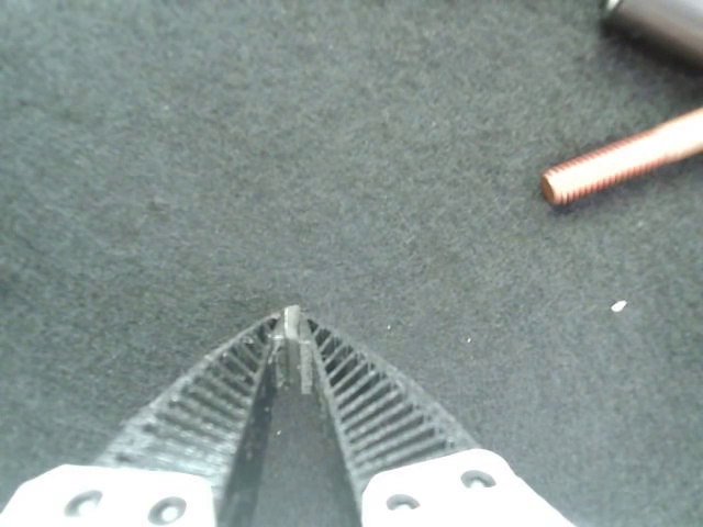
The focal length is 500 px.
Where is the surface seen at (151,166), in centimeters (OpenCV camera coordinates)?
(-4.9, -2.3, 13.0)

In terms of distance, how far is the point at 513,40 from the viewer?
0.422 ft

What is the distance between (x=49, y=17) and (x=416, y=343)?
12.8 cm

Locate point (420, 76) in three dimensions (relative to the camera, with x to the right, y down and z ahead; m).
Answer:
(0.020, -0.046, 0.129)

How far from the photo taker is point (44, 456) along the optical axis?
0.431 feet

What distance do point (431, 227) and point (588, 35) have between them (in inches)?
2.50

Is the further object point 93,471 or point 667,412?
point 667,412

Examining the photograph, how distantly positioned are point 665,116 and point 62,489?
15.2 centimetres

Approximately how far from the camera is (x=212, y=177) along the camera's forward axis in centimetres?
13.0

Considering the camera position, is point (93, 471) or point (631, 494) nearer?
point (93, 471)

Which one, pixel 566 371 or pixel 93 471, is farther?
pixel 566 371

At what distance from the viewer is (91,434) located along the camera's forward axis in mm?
131

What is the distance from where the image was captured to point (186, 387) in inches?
3.80

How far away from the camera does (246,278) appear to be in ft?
0.43

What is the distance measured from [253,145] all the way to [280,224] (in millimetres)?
22

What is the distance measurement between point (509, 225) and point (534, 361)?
0.04 metres

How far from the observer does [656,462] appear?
129 millimetres

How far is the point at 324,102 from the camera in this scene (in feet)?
0.42

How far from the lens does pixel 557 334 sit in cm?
12.9

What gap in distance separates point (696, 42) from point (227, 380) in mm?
133

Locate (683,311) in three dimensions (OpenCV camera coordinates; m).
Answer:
(0.088, 0.015, 0.129)
